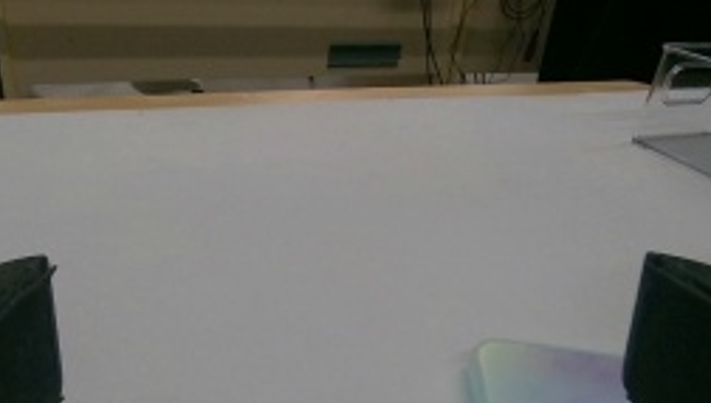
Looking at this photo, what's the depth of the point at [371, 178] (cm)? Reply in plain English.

Along the camera's viewing axis, the point at [371, 178] is 38.2 cm out.

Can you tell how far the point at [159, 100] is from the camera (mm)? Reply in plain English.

The depth of the point at [159, 100] is 523 mm.

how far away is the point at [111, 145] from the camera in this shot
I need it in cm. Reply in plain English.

The estimated depth of the point at [111, 145] from the camera is 37.7 cm.

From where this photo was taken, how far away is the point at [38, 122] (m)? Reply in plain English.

Measured from the camera, the point at [38, 122] is 0.394 m away.

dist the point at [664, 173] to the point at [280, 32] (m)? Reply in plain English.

The distance separating the point at [664, 173] and the point at [280, 32] is roughly 1.241 m.

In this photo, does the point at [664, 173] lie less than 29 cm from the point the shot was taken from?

Nope.

